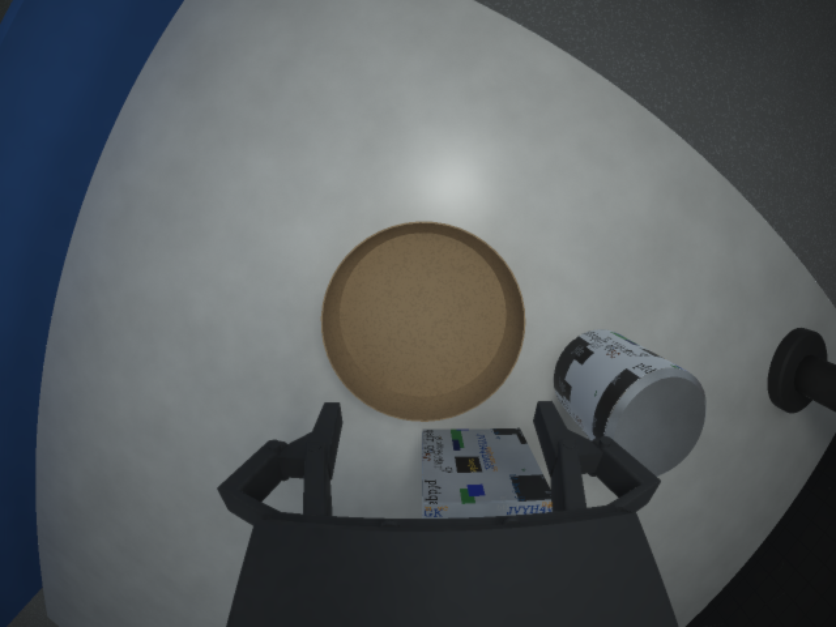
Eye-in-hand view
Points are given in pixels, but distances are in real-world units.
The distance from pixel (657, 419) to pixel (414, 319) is 7 in.
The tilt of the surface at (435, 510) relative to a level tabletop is 2 deg.
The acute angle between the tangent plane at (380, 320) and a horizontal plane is 0 deg.
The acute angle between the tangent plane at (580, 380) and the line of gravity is 0 deg.
